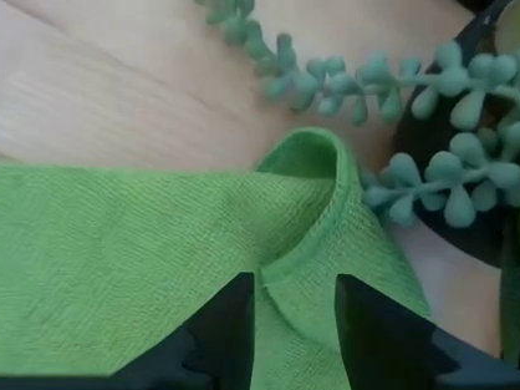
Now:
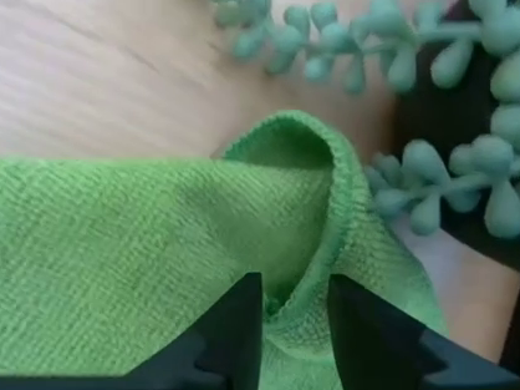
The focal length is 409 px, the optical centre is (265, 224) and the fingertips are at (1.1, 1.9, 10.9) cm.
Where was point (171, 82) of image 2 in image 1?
[221, 117]
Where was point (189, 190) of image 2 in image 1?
[230, 191]
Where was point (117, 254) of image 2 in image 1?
[176, 242]
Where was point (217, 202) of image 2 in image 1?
[250, 201]
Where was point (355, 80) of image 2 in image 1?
[358, 114]
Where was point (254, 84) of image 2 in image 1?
[282, 118]
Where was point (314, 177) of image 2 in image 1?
[325, 183]
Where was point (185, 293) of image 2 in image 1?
[225, 269]
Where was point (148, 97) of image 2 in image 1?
[204, 128]
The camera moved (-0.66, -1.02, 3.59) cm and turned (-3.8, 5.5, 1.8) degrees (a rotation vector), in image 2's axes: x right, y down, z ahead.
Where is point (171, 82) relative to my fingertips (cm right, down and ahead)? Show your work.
Same point in image 1: (221, 117)
Lens distortion: small
With the camera's turn undone = (221, 117) rotated by (3.8, -5.5, -1.8) degrees = (176, 88)
Disparity in y = 88 - 82 = 6 px, too small to triangulate
Estimated depth ≈ 11.4 cm
Right of the camera = (x - centre x) * depth / focal length = (171 - 265) * 11.4 / 409 = -2.6 cm
Down from the camera = (y - centre y) * depth / focal length = (82 - 224) * 11.4 / 409 = -4.0 cm
Offset = (right, down, depth) - fingertips = (-2.6, -4.0, 11.4) - (1.1, 1.9, 10.9) = (-3.7, -5.9, 0.5) cm
If I closed now, would that point be between the fingertips? no
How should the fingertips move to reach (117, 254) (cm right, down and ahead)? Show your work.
Same point in image 1: (176, 242)
Lens distortion: small
With the camera's turn undone = (176, 242) rotated by (3.8, -5.5, -1.8) degrees = (134, 218)
Disparity in y = 218 - 254 = -36 px
Pixels from centre = 218 - 224 = -6 px
Depth = (focal length * move down - pixels from centre * move ahead) / disparity = (409 * (-1.02) - (-6) * 3.59) / (-36) = (-417.18 - (-21.54)) / (-36) = -395.64 / (-36) = 11.0 cm
Right of the camera = (x - centre x) * depth / focal length = (117 - 265) * 11.0 / 409 = -4.0 cm
Down from the camera = (y - centre y) * depth / focal length = (254 - 224) * 11.0 / 409 = 0.8 cm
Offset = (right, down, depth) - fingertips = (-4.0, 0.8, 11.0) - (1.1, 1.9, 10.9) = (-5.1, -1.1, 0.1) cm
If I closed now, would that point be between the fingertips? no
